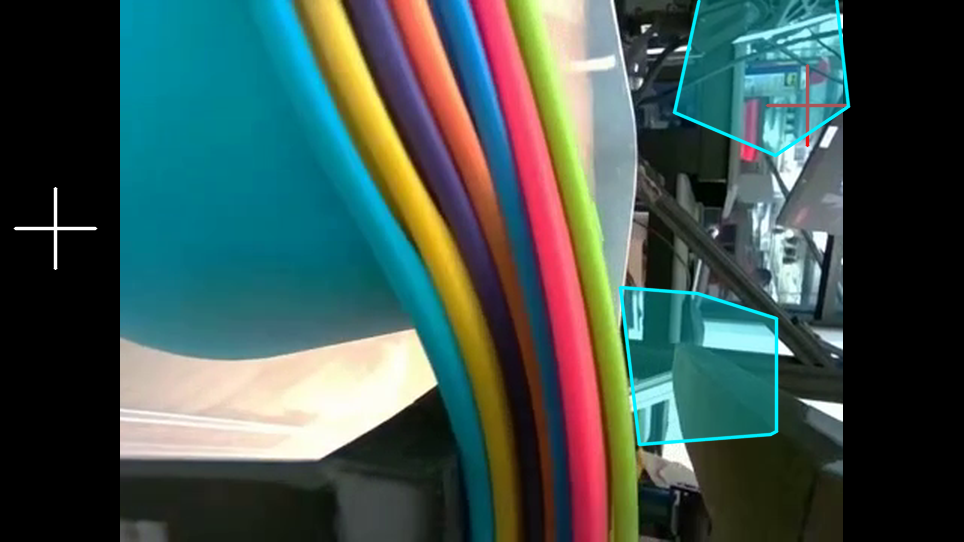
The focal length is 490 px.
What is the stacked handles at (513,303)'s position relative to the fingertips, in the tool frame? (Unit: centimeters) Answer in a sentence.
The stacked handles at (513,303) is 1.4 centimetres to the left, 2.9 centimetres up and 3.4 centimetres back.
